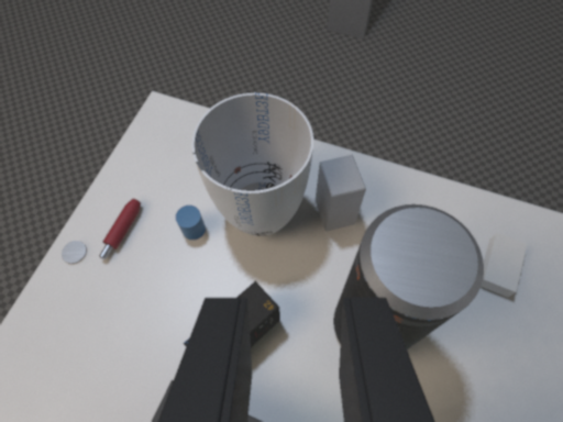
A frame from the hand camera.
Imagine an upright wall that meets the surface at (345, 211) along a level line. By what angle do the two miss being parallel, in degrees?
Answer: 0 deg
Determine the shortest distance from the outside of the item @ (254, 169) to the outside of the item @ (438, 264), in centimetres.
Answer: 6 cm
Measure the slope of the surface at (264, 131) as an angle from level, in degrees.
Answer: 86 deg
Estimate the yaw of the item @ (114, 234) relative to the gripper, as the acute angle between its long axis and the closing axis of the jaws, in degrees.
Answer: 69 deg
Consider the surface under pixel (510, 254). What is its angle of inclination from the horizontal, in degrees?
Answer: 0 deg
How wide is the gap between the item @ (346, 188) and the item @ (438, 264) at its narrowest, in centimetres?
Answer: 5 cm
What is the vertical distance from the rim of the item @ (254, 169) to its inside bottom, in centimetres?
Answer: 9 cm
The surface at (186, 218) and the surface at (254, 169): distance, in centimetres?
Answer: 7 cm
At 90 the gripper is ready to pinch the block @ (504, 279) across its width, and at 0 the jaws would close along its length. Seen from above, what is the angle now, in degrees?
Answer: 66 deg
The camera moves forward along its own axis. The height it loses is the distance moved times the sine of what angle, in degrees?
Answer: 63 deg
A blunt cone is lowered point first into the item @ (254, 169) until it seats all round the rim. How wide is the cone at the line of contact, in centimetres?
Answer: 7 cm
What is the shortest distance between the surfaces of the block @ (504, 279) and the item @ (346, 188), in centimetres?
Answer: 10 cm
